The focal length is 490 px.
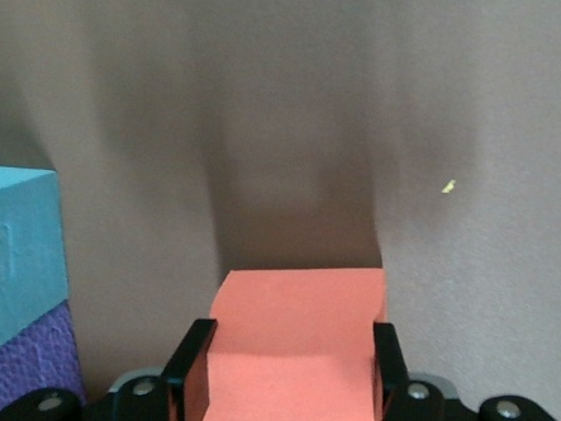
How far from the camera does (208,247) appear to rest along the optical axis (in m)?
0.208

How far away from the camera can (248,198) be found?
0.649 ft

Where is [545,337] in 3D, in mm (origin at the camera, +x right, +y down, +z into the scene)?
(104, 50, 188)

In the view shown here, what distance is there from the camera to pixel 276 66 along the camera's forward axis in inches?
7.14

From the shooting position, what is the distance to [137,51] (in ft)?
0.628

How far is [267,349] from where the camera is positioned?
0.146 metres

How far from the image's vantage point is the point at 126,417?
0.108 metres

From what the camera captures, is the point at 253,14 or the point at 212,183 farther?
the point at 212,183

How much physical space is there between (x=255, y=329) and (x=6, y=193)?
0.108 m

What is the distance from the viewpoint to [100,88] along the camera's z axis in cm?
19.9

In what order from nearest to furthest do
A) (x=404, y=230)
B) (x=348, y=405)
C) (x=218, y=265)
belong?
(x=348, y=405) → (x=404, y=230) → (x=218, y=265)

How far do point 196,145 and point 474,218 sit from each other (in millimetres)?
111

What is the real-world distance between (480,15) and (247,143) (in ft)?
0.319

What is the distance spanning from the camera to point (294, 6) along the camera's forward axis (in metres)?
0.174

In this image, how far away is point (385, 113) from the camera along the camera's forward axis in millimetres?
177

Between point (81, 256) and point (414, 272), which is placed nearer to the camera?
point (414, 272)

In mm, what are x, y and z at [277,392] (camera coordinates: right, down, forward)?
(0, 52, 144)

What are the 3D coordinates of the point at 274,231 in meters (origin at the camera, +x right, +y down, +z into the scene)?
(-0.002, 0.008, 0.199)

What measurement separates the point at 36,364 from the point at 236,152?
0.390ft

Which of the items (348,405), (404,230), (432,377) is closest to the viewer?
(348,405)

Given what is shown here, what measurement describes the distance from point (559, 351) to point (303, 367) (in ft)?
0.374

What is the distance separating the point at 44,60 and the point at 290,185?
0.111 metres

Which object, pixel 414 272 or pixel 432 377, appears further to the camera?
pixel 414 272
